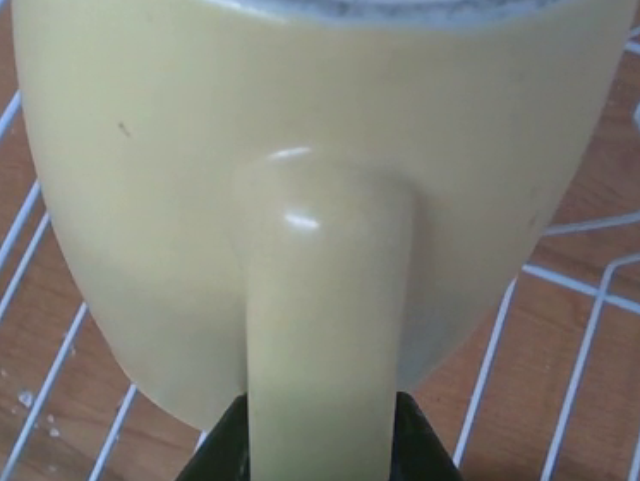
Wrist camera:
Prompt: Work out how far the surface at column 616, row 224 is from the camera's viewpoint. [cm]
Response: Around 28.4 cm.

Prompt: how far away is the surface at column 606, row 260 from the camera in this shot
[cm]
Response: I'd say 28.0 cm.

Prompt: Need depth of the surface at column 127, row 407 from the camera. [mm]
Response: 263 mm or so.

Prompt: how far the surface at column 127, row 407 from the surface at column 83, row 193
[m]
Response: Straight line: 0.199 m.

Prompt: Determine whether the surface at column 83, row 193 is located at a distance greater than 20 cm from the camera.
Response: no

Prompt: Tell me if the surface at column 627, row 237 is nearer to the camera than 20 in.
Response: yes

